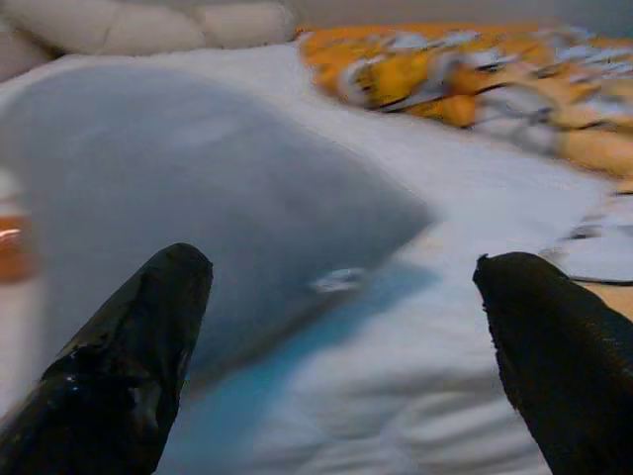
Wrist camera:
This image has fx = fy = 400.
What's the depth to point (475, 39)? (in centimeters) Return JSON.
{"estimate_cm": 106.6}

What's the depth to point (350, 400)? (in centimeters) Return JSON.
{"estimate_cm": 25.7}

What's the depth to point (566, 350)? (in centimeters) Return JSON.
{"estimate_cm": 6.8}

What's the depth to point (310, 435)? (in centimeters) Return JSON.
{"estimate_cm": 24.4}

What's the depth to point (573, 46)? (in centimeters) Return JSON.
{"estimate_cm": 98.6}

